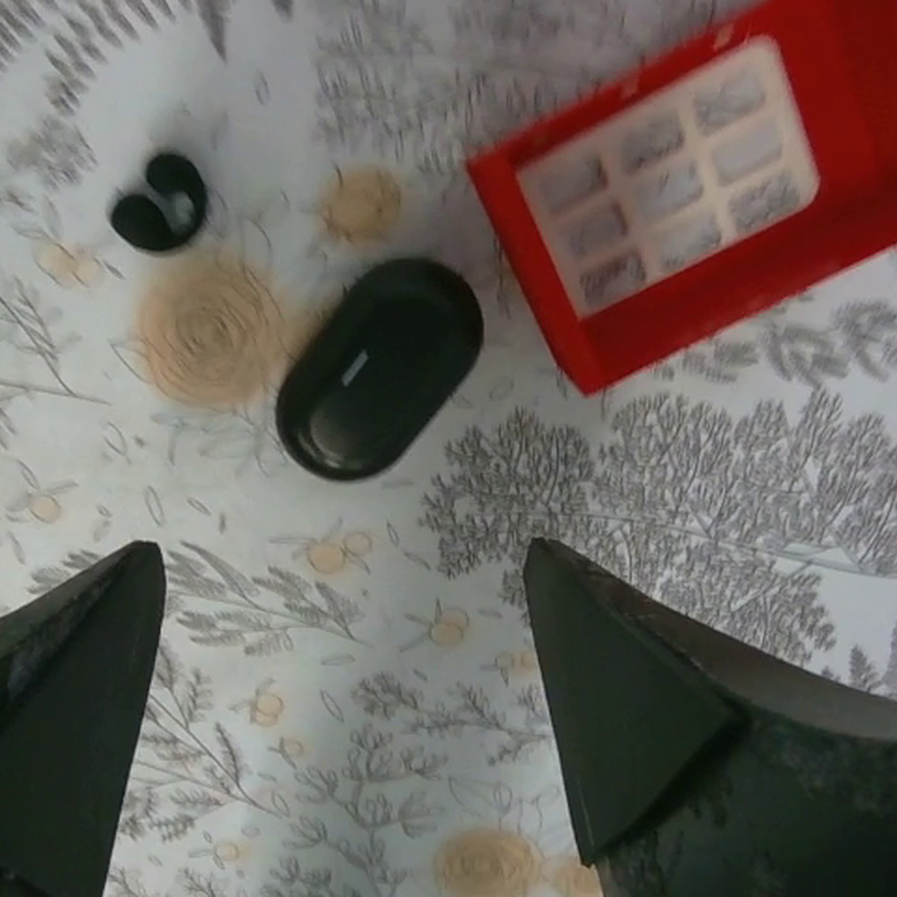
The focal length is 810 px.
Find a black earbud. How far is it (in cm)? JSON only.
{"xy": [161, 213], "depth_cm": 21.3}
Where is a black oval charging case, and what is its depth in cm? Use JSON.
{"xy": [376, 374], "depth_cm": 21.1}
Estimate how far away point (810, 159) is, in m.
0.21
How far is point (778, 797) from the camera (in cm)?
6.1
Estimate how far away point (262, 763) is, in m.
0.29
